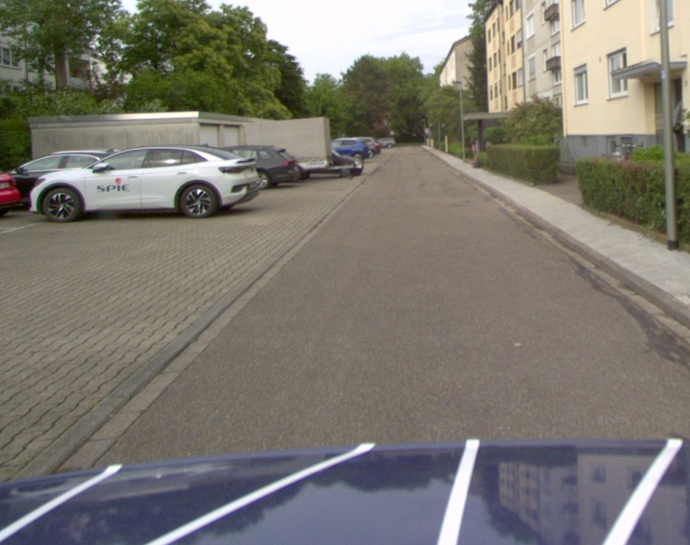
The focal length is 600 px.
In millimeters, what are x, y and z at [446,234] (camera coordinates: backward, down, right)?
(-9882, -607, 1715)

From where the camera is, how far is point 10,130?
2428 cm

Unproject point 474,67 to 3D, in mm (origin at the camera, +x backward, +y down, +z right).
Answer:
(-61606, -22109, 14178)

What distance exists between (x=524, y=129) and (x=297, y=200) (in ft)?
33.8

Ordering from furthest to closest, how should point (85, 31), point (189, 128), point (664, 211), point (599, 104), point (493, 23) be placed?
point (493, 23)
point (85, 31)
point (189, 128)
point (599, 104)
point (664, 211)

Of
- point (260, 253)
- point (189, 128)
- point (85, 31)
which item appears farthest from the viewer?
point (85, 31)

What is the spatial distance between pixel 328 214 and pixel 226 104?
3293 centimetres

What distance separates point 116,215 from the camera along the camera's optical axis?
45.4 ft

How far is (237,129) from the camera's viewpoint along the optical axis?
2817cm

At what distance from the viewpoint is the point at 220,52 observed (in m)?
45.7

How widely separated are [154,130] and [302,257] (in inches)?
639

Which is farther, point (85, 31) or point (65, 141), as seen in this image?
point (85, 31)

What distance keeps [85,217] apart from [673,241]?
11736mm

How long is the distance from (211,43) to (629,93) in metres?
38.5

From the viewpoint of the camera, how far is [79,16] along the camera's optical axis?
41.1 metres

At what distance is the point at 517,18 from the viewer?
128ft

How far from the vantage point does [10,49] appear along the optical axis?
4855cm

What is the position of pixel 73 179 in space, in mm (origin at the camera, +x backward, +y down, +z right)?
(-13834, -2048, -5456)

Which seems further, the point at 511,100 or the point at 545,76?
the point at 511,100

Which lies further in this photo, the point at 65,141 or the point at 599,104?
the point at 65,141

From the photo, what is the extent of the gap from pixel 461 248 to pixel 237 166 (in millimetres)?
6691

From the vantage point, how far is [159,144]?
23.2 meters

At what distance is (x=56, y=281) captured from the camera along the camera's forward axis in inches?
362
